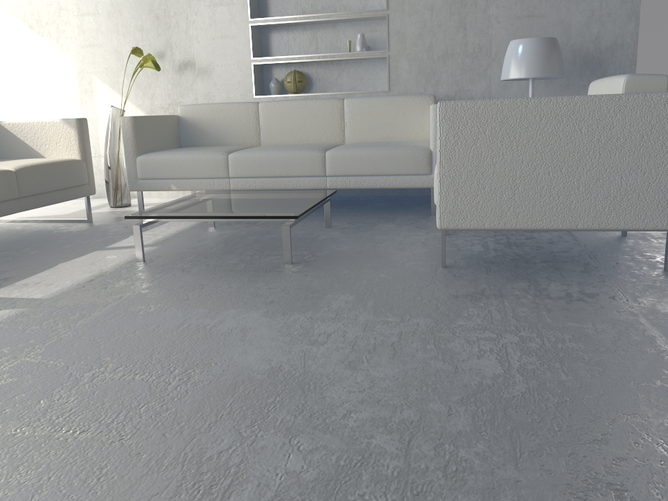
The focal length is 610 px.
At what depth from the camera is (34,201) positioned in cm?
306

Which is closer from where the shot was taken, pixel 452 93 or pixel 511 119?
pixel 511 119

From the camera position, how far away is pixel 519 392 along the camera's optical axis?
1.26 metres

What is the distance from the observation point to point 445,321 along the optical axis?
169cm

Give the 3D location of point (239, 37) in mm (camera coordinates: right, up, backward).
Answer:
(-642, 1443, -4159)

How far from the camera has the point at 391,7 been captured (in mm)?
3923

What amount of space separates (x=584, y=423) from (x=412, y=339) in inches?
20.4

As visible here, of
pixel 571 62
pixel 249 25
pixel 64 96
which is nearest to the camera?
pixel 571 62

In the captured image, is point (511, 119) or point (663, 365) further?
point (511, 119)

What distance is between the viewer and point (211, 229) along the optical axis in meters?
3.20

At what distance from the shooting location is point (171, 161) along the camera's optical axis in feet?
11.7

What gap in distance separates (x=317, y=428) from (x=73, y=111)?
410cm

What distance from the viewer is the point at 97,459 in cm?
107

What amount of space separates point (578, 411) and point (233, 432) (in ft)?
2.15

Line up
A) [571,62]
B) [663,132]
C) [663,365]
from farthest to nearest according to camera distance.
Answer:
1. [571,62]
2. [663,132]
3. [663,365]

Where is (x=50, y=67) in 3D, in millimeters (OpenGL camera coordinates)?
(-2081, 1341, -4483)

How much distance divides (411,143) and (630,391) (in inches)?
95.9

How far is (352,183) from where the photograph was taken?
3.39 metres

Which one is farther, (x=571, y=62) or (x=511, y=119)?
(x=571, y=62)

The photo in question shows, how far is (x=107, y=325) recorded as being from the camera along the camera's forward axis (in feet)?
5.76

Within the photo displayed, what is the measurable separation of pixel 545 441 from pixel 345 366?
1.59 feet

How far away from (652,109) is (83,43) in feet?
12.7

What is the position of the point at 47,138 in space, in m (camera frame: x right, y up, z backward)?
(-1.63, 0.64, -3.47)
